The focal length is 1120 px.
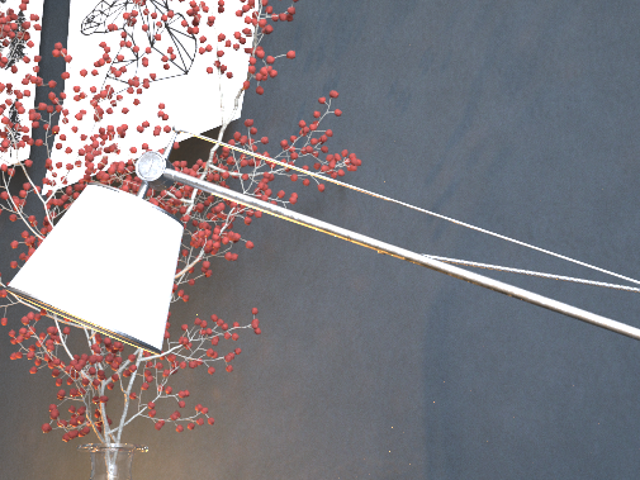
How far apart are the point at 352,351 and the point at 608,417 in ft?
1.16

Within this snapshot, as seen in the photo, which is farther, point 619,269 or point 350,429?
point 350,429

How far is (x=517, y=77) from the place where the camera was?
124 centimetres

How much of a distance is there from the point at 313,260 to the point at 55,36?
2.81 ft

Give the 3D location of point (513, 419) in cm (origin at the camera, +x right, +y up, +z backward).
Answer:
(20, -19, -116)

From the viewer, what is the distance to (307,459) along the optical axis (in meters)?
1.36

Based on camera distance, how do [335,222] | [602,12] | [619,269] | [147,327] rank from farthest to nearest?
1. [335,222]
2. [602,12]
3. [619,269]
4. [147,327]

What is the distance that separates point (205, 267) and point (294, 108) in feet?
1.29

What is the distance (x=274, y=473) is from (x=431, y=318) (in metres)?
0.30

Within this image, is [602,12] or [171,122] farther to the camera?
[171,122]

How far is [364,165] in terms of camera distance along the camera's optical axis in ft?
4.56

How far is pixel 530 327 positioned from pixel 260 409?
0.42 m

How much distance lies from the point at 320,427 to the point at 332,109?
407 millimetres

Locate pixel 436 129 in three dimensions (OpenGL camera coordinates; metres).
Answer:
(0.14, 0.13, -1.32)

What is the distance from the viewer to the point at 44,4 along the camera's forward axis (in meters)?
2.07

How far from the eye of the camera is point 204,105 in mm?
1457

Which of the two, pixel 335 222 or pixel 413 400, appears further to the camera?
pixel 335 222

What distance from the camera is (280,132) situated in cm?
152

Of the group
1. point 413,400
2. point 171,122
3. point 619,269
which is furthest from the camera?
point 171,122

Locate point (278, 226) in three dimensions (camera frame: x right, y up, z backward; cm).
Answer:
(-6, 2, -148)

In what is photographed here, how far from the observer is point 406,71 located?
1.37 meters

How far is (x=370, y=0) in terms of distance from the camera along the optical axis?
144 cm

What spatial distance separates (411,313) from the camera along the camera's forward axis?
1.29 m
